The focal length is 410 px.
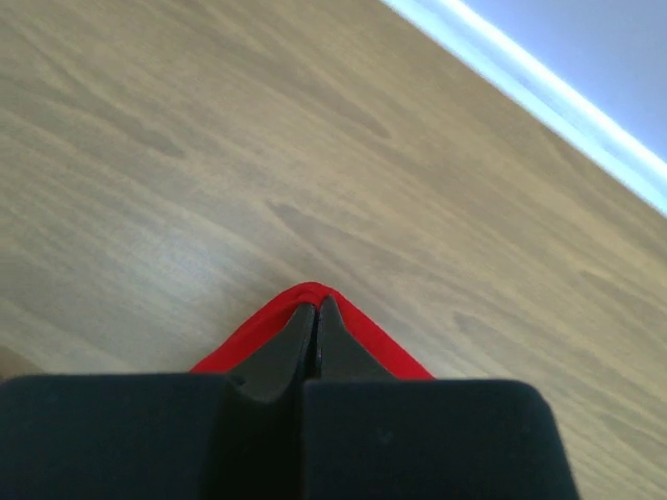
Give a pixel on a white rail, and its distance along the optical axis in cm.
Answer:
[542,88], 26.4 cm

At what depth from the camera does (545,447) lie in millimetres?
30

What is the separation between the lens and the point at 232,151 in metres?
0.22

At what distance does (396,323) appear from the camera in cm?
22.8

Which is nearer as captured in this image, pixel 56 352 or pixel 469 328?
pixel 56 352

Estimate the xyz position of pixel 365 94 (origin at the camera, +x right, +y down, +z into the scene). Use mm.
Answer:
(17, -95, 239)

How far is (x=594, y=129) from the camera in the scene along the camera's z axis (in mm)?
268

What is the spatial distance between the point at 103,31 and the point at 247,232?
0.13m

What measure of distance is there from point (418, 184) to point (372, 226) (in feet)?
0.13

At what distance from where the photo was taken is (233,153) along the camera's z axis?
0.22 m

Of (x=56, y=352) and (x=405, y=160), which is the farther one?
(x=405, y=160)

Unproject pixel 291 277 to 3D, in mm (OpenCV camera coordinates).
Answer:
(-24, 12, 219)

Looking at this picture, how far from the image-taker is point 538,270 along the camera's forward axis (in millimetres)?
250

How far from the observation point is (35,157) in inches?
7.90

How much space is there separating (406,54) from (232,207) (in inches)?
5.57

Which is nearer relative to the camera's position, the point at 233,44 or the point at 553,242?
the point at 233,44

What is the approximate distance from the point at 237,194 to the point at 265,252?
0.114 ft

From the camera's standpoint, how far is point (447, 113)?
24.9 cm
